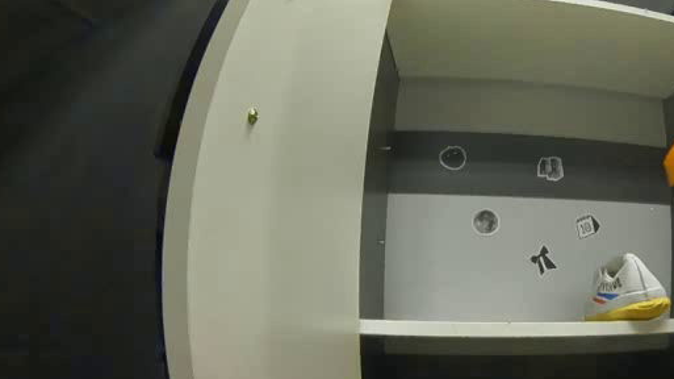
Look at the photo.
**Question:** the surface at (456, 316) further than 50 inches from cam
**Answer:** no

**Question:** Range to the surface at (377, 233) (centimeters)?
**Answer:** 55.8 centimeters from the camera.

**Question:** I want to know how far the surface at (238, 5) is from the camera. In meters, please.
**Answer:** About 0.183 meters from the camera.

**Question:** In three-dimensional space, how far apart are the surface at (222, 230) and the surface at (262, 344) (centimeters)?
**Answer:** Best guess: 7.1 centimeters.

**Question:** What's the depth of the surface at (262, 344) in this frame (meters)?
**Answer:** It's 0.202 meters away.

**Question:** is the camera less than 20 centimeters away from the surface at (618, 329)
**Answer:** no

